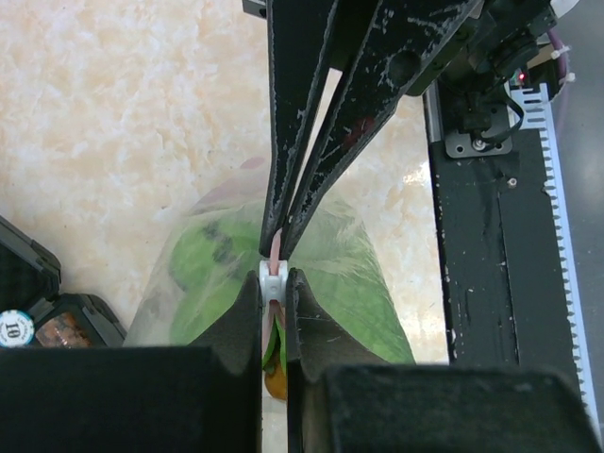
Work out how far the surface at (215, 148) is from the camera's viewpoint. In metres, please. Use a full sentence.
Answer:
The range from the camera to the surface at (215, 148) is 0.473 metres.
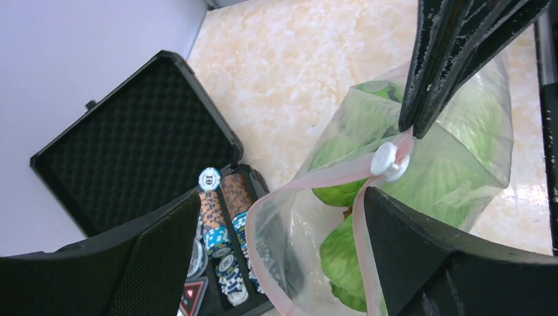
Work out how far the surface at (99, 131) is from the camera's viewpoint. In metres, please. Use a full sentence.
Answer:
The range from the camera to the surface at (99, 131) is 0.487 metres.
